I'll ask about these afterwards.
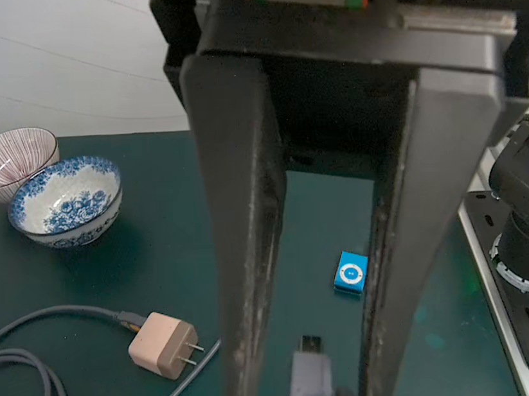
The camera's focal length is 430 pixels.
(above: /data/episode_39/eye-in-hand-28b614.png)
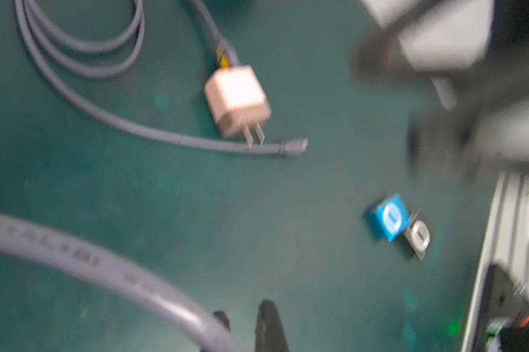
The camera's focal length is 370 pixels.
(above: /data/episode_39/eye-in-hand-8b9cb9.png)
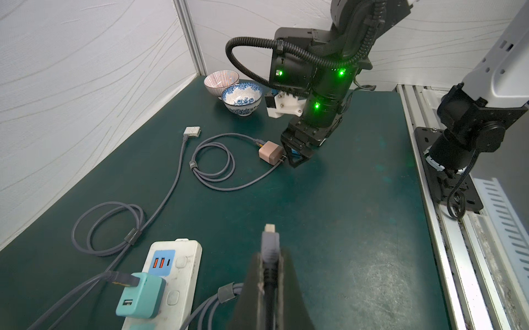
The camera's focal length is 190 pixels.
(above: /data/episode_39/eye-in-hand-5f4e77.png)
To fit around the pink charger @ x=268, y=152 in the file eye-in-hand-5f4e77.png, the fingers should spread 2 inches.
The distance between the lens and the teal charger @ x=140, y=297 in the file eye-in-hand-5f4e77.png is 9 inches.
